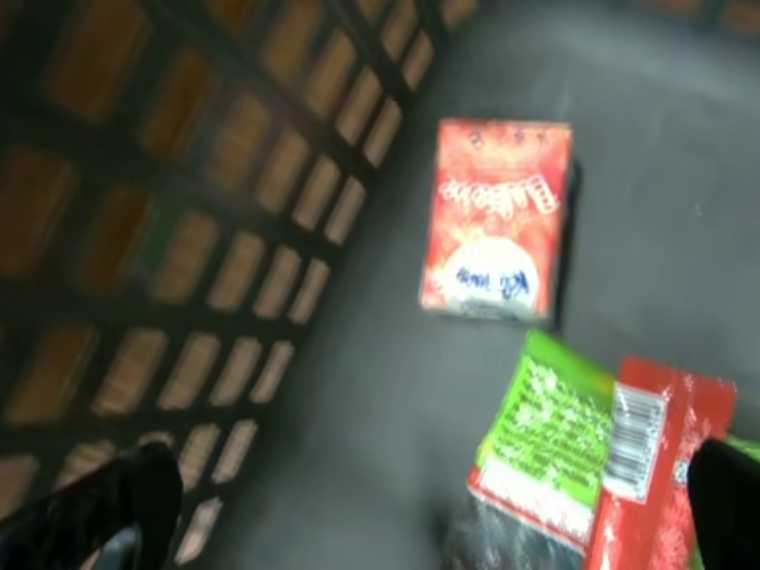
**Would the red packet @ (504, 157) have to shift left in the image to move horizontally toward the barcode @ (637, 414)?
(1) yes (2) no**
2

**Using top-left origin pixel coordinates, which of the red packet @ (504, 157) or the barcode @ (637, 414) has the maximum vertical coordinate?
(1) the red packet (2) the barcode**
2

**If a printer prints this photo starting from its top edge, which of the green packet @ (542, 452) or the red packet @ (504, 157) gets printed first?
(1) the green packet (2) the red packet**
2

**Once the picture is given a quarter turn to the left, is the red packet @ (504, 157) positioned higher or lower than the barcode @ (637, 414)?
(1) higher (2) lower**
2

